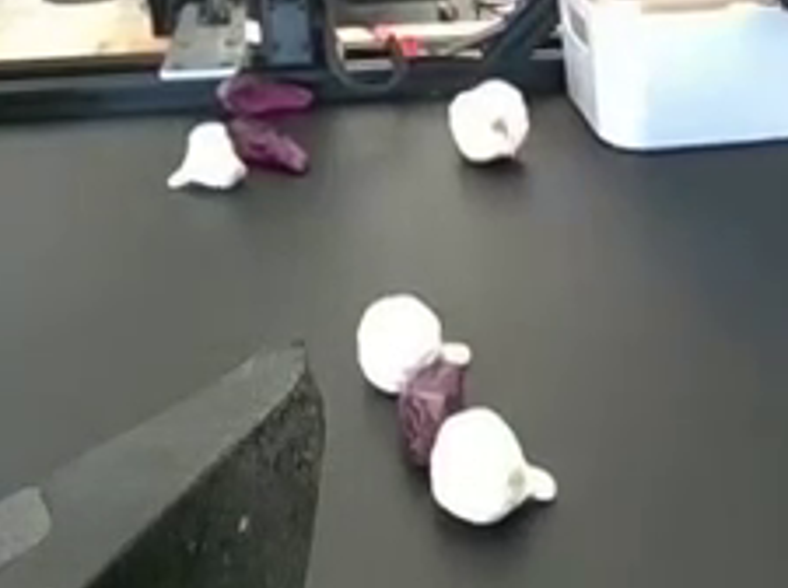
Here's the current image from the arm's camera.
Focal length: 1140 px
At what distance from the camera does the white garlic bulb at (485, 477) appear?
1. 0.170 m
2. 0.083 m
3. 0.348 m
3. 0.348 m
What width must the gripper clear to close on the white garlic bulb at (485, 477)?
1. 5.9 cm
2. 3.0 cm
2. 3.0 cm
